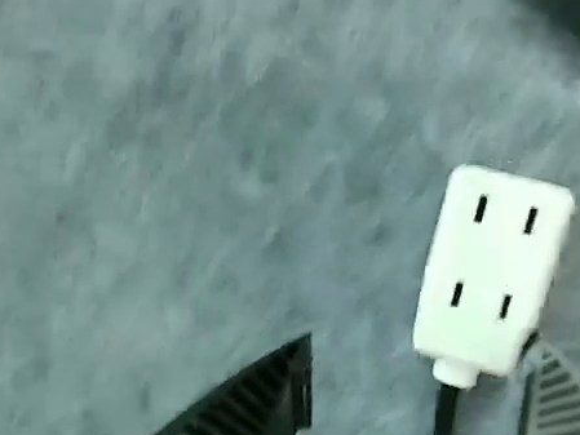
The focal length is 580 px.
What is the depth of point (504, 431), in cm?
16.1
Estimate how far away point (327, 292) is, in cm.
16.4
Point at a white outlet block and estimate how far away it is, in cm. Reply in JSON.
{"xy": [496, 273], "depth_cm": 13.9}
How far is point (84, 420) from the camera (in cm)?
18.2
